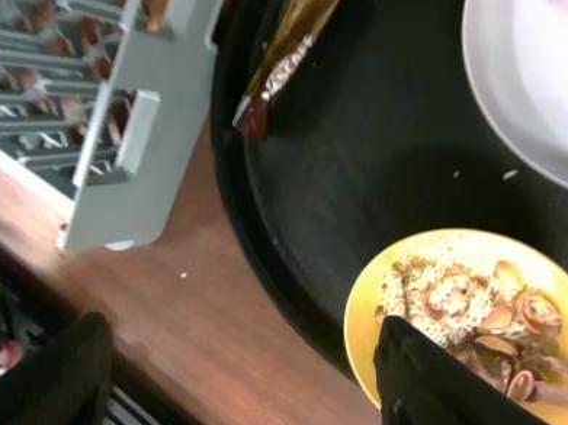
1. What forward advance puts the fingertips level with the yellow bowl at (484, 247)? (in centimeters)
about 14.7 cm
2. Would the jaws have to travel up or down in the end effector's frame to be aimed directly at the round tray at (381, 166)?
down
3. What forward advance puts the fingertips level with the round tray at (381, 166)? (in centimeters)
about 19.6 cm
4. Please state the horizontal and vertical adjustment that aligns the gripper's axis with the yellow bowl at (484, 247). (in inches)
right 5.3 in, down 3.1 in
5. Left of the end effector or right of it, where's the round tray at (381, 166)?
right
